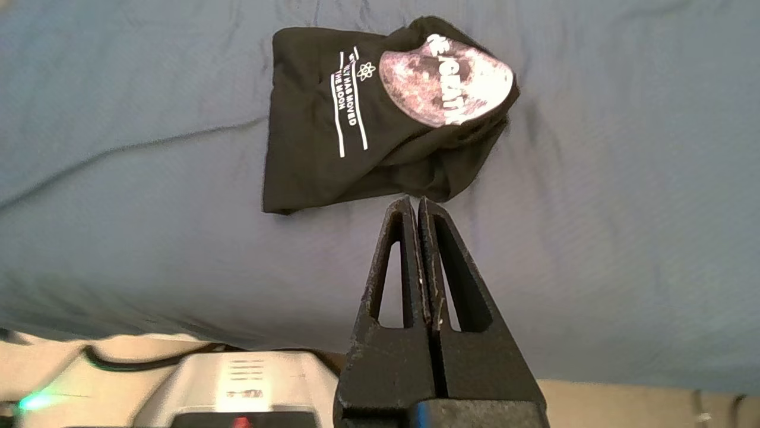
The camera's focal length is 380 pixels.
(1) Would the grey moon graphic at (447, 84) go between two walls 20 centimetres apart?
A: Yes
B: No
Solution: A
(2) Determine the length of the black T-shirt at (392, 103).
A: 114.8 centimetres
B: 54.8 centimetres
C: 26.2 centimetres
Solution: C
